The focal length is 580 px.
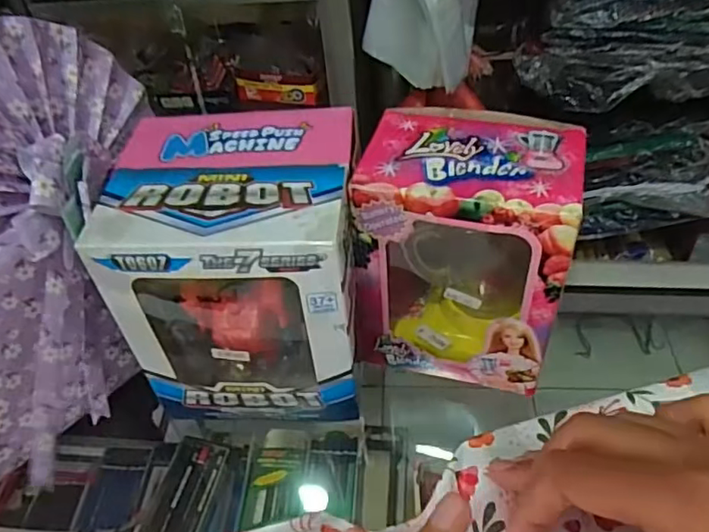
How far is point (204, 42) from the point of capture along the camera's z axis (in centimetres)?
114.8

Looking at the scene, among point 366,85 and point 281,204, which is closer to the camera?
point 281,204

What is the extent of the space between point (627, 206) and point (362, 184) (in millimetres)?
1026

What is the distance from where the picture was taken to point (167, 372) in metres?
0.328

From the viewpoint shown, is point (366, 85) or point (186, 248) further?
point (366, 85)

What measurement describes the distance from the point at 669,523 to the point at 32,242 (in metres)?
0.279

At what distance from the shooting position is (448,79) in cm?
89.1

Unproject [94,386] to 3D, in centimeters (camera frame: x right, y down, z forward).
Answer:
(-15.8, 7.3, 35.4)

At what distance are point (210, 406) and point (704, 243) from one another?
147.0cm

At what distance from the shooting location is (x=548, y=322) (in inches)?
12.07

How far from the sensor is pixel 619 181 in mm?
1120

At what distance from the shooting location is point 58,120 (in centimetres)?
31.9

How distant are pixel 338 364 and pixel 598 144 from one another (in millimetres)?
955

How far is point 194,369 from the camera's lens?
33.3 centimetres

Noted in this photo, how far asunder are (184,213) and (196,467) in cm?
34.9

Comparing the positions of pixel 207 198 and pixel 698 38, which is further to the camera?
pixel 698 38

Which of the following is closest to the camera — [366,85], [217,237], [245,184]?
[217,237]

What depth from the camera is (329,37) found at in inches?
35.62

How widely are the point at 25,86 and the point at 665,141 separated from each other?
3.549 ft

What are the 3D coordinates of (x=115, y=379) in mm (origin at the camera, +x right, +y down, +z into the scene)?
(-152, 72, 371)

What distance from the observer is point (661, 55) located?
92.5cm

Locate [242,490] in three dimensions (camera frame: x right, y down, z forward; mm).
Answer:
(-104, 209, 544)

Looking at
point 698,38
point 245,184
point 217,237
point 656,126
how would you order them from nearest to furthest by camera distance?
point 217,237 < point 245,184 < point 698,38 < point 656,126
